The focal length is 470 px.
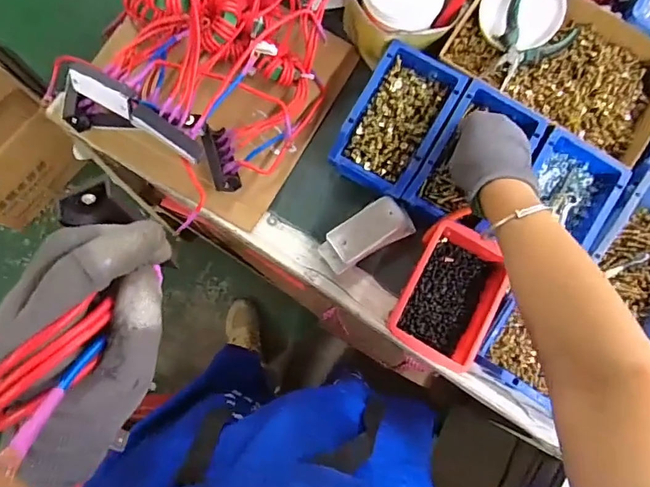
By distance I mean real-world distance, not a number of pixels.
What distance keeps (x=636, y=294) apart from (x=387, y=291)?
0.289 meters

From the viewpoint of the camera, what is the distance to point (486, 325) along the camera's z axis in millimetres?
531

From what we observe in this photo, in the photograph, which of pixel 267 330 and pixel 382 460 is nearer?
pixel 382 460

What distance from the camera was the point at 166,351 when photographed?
1.268m

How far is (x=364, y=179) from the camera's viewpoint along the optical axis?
0.576 metres

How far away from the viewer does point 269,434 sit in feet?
1.385

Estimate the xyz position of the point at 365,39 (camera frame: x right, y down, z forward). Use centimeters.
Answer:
(5.1, -26.0, 59.6)

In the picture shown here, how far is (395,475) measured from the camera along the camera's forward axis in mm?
459

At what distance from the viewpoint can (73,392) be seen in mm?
220

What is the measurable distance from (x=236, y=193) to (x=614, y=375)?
1.384 ft

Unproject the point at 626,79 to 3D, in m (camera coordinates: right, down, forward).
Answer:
(0.384, -0.210, 0.614)

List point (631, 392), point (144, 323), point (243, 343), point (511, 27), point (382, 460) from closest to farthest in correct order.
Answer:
point (144, 323) < point (631, 392) < point (382, 460) < point (511, 27) < point (243, 343)

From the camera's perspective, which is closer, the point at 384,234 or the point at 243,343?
the point at 384,234

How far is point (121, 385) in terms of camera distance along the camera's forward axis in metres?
0.222

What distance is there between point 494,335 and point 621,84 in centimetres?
36.5

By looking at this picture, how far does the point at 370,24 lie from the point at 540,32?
0.221 m

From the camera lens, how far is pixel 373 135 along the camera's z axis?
1.864 feet

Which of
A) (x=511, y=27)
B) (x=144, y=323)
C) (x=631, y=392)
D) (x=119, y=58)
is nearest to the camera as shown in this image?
(x=144, y=323)

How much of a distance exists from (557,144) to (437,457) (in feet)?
2.667

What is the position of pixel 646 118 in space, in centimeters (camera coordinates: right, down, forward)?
(39.6, -15.6, 59.8)

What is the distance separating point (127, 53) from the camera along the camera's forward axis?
1.740 feet

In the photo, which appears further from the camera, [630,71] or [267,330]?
[267,330]

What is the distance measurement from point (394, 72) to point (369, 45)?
2.27 inches
